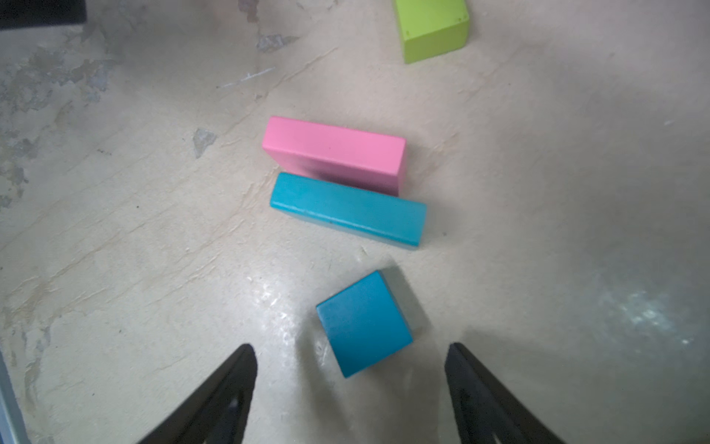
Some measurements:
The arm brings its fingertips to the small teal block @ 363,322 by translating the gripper 0.4 centimeters to the right, 0.9 centimeters up and 0.9 centimeters forward.
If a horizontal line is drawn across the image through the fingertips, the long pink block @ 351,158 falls above it.
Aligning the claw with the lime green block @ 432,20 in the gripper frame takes 3.7 centimeters to the right and 11.3 centimeters up.
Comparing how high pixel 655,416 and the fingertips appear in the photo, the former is lower.
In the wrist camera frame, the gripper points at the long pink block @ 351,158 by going up.
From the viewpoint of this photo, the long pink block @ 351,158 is 10.0 centimeters away.
